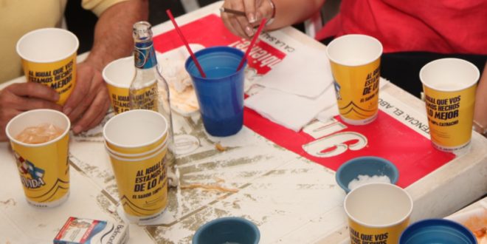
Operator: How long is the blue plastic cup @ (219, 89) at its longest point? [metres]
Robot: about 0.13 m
Operator: How long is the yellow paper cup @ (42, 158) at its longest point? [metres]
Robot: about 0.13 m
Operator: Checking: how far is the glass beer bottle @ (149, 80) from the yellow paper cup @ (42, 158)? [metres]
Robot: about 0.18 m
Operator: depth from camera for the glass beer bottle @ (149, 80)
[metres]
Robot: about 1.48 m
